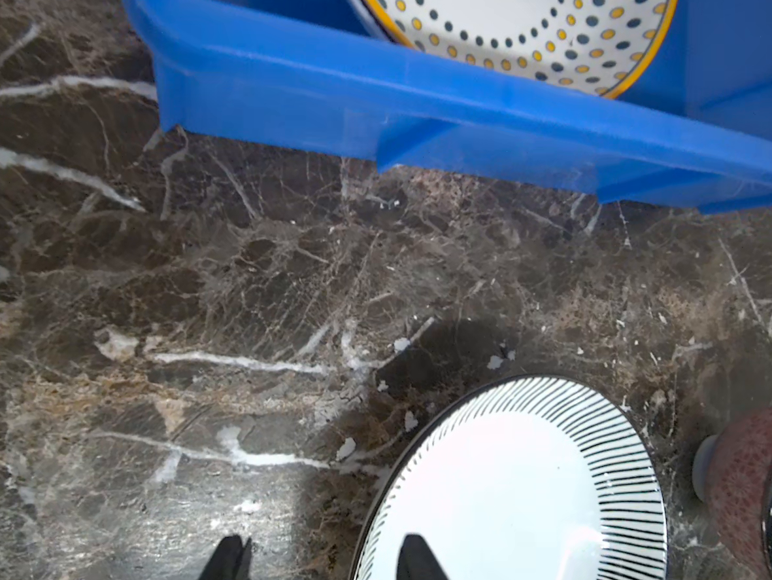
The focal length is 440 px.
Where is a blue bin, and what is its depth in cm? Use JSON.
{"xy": [765, 110], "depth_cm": 26.4}
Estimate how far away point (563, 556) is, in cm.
26.0
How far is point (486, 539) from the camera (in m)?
0.239
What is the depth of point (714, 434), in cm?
32.8
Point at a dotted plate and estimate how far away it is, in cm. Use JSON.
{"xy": [546, 2], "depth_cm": 22.5}
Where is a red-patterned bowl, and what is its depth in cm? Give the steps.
Position in the image: (747, 444)
Edge pixels: (733, 553), (764, 409)
Span in pixels = √((764 − 733)² + (553 − 409)²) = 147 px
True span ≈ 8.9 cm
Distance from the camera = focal length × true span ÷ span in pixels = 440 × 8.9 ÷ 147 = 26.6 cm
